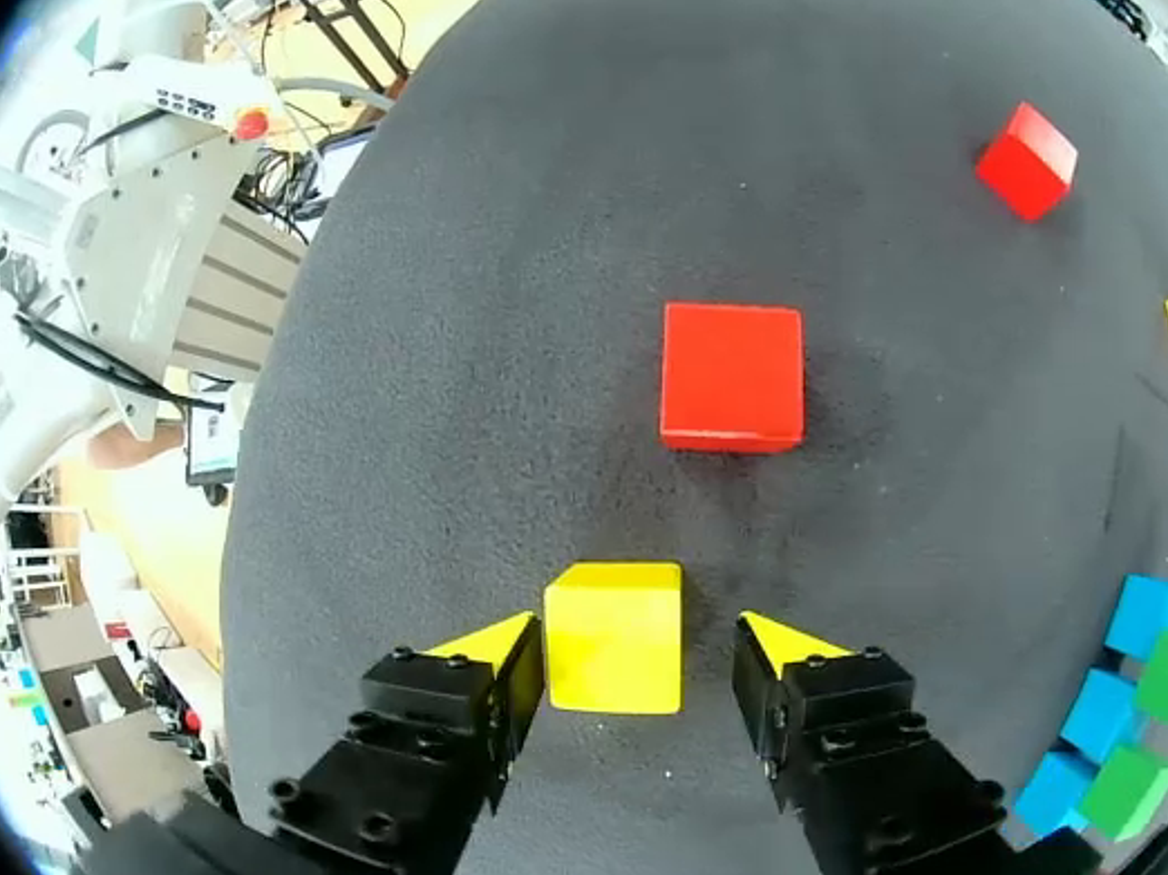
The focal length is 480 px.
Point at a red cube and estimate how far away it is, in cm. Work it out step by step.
Position in the image: (732, 392)
Edges: (663, 377), (802, 377)
Apparent size = 802 - 663 = 139 px
Real size ≈ 2.9 cm
Distance = focal length · real size / apparent size = 480 · 2.9 / 139 = 10.0 cm
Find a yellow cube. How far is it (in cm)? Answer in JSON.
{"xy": [611, 612], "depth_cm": 9.3}
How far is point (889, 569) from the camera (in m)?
0.117
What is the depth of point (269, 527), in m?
0.135
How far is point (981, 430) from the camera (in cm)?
11.7
